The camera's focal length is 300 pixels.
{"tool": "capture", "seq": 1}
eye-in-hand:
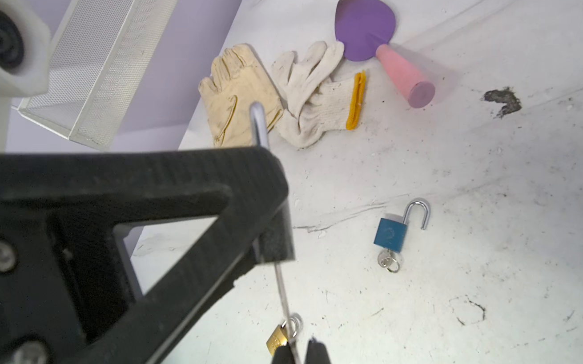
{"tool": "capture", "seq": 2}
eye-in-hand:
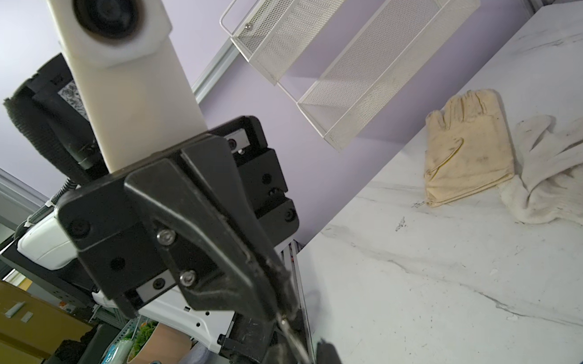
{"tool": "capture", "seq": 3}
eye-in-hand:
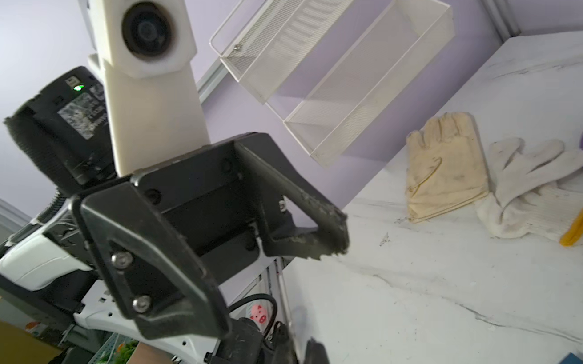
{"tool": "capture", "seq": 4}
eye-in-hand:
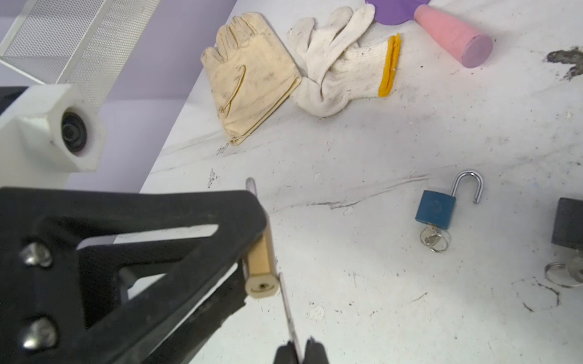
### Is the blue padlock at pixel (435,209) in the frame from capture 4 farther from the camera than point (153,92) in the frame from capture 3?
yes

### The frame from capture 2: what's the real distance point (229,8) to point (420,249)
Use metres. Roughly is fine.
around 0.51 metres

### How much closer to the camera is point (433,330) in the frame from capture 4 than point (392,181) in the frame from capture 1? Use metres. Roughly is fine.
0.08 metres

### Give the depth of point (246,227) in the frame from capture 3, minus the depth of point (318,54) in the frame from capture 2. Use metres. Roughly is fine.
-0.43 metres

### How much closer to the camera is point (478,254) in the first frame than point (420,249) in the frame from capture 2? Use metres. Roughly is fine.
0.22 metres

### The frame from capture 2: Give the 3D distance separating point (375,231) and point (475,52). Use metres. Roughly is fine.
around 0.42 metres

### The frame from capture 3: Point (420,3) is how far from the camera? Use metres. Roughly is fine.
around 0.54 metres

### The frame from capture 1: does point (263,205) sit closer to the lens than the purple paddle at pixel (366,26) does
yes

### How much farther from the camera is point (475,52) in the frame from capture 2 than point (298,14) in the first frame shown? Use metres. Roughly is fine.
0.14 metres

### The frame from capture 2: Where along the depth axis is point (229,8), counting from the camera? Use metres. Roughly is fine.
around 0.55 metres

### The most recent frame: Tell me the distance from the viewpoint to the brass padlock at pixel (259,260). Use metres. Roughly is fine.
around 0.10 metres

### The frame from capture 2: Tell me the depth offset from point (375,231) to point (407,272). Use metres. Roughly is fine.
around -0.11 metres

